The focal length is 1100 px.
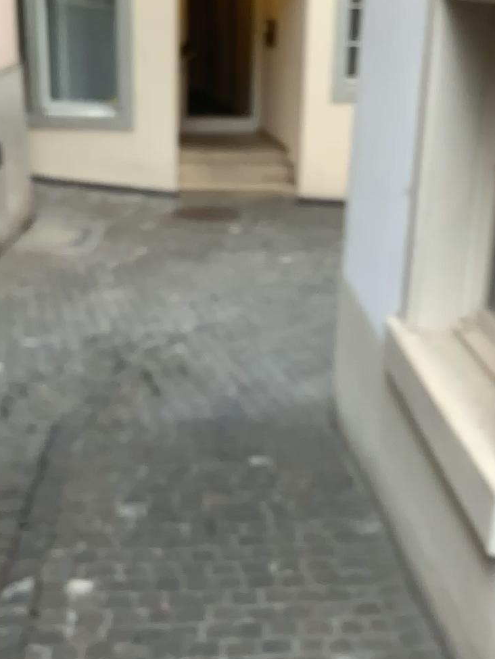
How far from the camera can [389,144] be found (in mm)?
4202

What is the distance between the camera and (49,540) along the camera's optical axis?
3.79m

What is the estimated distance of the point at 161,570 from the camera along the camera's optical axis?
357 cm

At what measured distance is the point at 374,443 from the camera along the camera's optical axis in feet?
13.9

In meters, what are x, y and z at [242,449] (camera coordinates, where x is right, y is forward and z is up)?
(-0.02, 4.71, -0.51)

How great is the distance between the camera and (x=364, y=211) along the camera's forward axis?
4.51 metres

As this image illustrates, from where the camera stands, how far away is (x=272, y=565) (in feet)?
11.8

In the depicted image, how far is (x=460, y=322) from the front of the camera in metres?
3.50

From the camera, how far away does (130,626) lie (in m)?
3.20

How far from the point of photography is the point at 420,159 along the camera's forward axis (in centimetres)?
363
